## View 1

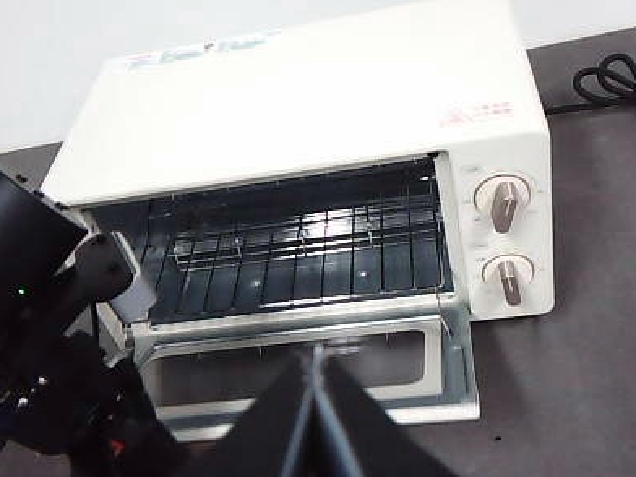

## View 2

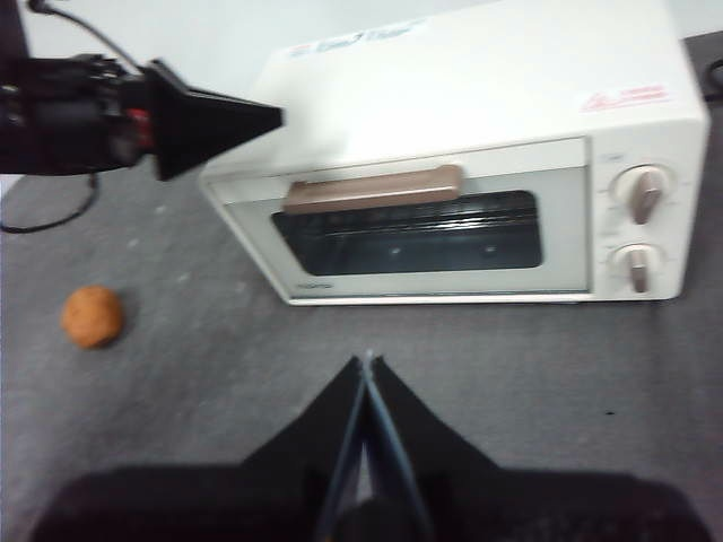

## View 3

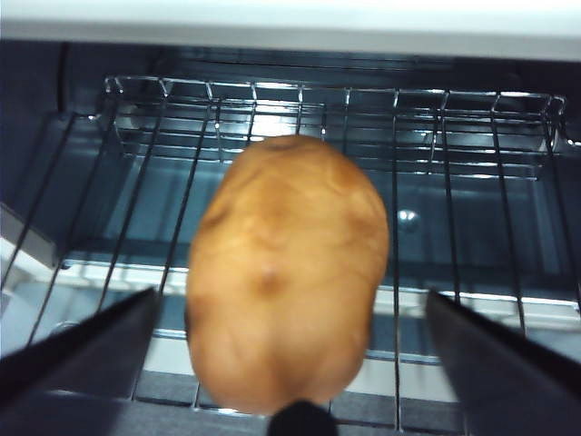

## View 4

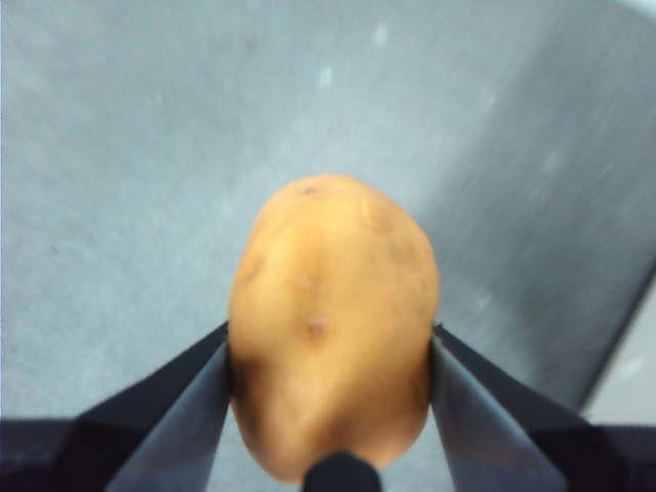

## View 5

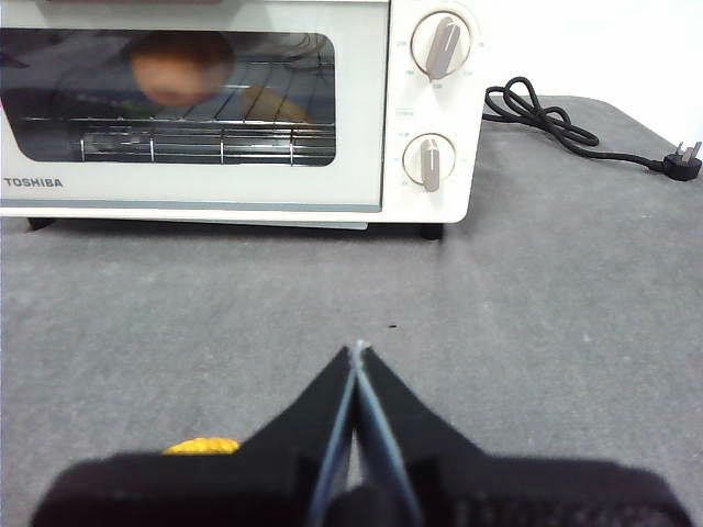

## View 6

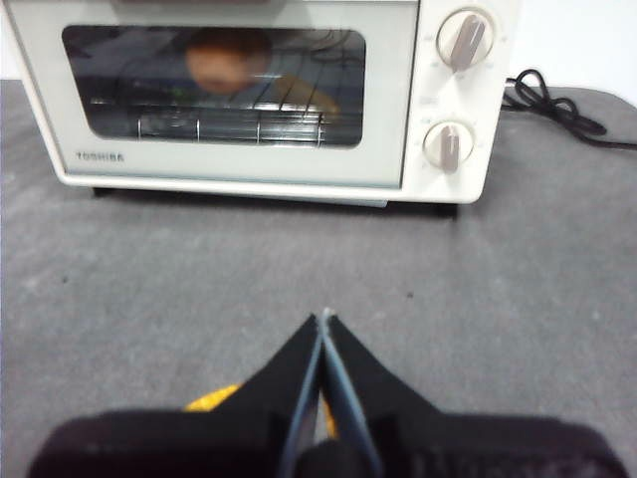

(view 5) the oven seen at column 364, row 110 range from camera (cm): 33
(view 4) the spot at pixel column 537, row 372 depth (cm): 34
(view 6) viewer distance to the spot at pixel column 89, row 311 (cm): 30
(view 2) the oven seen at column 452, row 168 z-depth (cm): 35
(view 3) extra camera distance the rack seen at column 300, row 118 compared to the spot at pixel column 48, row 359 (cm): 18
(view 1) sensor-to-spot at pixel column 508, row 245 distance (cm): 53
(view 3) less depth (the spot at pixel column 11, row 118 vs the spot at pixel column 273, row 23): spot at pixel column 273, row 23
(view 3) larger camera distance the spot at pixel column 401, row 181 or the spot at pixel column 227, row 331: spot at pixel column 401, row 181
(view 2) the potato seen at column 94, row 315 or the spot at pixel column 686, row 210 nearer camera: spot at pixel column 686, row 210
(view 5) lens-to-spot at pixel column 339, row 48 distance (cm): 31
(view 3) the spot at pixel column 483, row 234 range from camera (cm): 23
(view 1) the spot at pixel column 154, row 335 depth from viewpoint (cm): 62
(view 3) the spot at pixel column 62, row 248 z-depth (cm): 20
